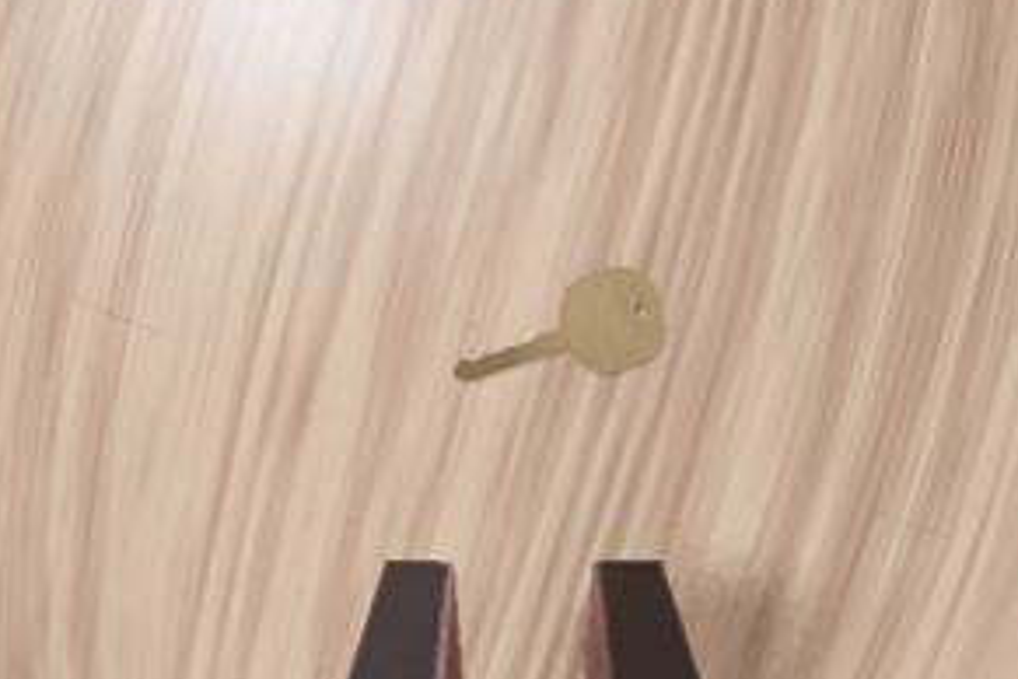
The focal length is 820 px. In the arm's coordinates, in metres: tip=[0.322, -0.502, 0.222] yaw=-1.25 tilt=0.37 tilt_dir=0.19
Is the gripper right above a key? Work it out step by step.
Key: at (589, 327)
Where the gripper would land: (498, 424)
Error right in the picture ≈ 0.025 m
Error up in the picture ≈ 0.027 m
Picture right, in the arm's axes = (cos(yaw), sin(yaw)) = (cos(-1.25), sin(-1.25)) = (0.315, -0.949)
Picture up, in the arm's axes = (-sin(yaw), cos(yaw)) = (0.949, 0.315)
Move = error right × picture right + error up × picture up = 0.025 × (0.315, -0.949) + 0.027 × (0.949, 0.315) = (0.033, -0.015) m
New position = tip + move = (0.322, -0.502) + (0.033, -0.015) = (0.355, -0.517) m
Length of the move = √(0.033² + (-0.015)²) = 0.036 m
Lined up (within 0.02 m)? 0.036 ≥ 0.02, so no
